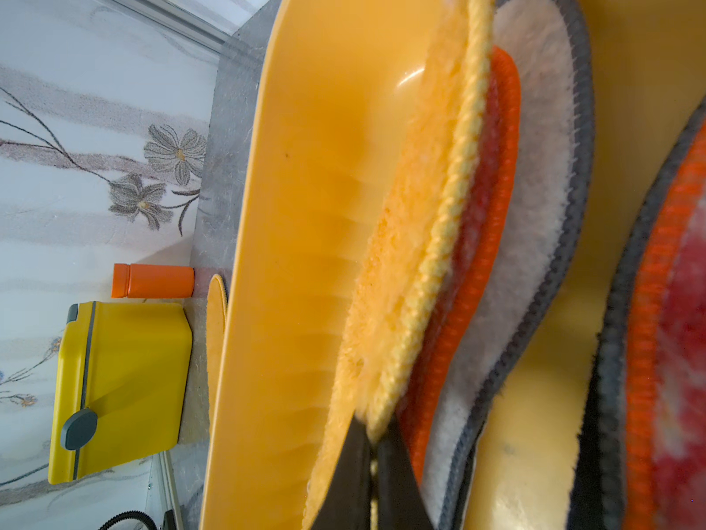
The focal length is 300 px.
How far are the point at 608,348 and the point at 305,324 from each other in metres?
0.136

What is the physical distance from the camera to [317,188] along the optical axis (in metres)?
0.163

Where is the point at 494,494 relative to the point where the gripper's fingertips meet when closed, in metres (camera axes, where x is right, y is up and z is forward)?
(0.047, -0.031, 0.014)

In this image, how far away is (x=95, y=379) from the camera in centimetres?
44.6

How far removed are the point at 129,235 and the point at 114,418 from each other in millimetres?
300

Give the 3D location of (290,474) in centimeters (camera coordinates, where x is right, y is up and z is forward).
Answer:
(-3.7, -11.7, 18.4)

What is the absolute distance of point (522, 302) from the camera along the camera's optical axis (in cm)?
8.9

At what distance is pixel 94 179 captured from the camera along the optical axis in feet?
1.776

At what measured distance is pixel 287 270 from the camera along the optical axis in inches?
6.43

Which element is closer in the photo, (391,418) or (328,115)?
(391,418)

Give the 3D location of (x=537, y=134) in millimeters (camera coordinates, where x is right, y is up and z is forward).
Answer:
(55, 36, 86)

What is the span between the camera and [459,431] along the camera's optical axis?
101 mm

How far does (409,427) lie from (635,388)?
5.8 cm

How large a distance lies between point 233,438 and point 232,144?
0.380 m

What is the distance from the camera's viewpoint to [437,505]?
0.348 ft

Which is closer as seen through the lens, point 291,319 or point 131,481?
point 291,319

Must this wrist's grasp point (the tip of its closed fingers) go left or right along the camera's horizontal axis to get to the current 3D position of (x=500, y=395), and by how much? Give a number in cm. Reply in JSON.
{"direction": "right", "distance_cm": 4.9}

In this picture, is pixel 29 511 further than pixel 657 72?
Yes

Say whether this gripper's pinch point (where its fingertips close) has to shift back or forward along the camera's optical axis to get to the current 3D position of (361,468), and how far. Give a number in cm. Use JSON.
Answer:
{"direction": "back", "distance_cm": 2.4}

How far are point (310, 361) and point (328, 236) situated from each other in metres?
0.070

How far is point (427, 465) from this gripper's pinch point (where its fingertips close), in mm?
28

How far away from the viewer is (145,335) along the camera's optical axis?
1.613ft

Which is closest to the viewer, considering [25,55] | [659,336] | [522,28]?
[659,336]

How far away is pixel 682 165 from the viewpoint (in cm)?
6.4

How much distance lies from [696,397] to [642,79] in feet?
0.268

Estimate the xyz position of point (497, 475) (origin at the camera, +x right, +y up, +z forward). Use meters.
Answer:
(0.054, -0.073, 0.110)

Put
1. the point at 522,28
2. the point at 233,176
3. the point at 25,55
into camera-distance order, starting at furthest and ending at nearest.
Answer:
the point at 25,55, the point at 233,176, the point at 522,28
